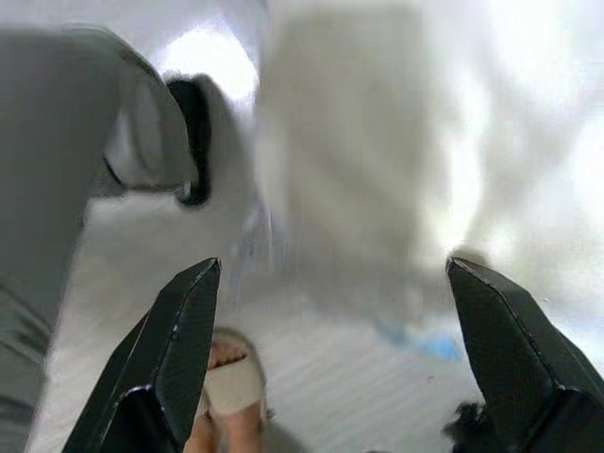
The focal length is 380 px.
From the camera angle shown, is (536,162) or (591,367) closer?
(591,367)

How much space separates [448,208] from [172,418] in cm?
9.7

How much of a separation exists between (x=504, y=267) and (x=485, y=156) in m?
0.031

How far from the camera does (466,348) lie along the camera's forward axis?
9.7 centimetres

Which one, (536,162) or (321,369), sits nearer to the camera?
(536,162)

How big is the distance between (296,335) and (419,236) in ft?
2.166

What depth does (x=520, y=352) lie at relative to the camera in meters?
0.075

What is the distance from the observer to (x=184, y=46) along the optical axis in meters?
0.543

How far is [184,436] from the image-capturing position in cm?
7.6

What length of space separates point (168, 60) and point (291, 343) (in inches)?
21.13

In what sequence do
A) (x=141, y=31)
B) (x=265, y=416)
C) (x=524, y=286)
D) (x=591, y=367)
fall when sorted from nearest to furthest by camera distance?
(x=591, y=367) → (x=524, y=286) → (x=141, y=31) → (x=265, y=416)

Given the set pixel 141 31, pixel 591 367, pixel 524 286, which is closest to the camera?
pixel 591 367

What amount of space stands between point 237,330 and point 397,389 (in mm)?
387

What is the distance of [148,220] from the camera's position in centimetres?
62.4

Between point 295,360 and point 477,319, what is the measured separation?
0.714m

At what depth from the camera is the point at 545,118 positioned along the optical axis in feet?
0.321

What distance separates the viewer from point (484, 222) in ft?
0.352

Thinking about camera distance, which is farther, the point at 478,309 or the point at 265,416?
the point at 265,416

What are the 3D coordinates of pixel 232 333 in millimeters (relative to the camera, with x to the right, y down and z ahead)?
(-129, 209, 715)

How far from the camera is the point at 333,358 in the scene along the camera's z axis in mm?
776

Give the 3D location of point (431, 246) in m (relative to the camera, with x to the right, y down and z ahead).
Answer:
(0.040, 0.008, 0.118)

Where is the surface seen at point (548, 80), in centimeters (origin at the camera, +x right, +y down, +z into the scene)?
(6.1, -3.5, 9.4)

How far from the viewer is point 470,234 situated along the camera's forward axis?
0.110 metres
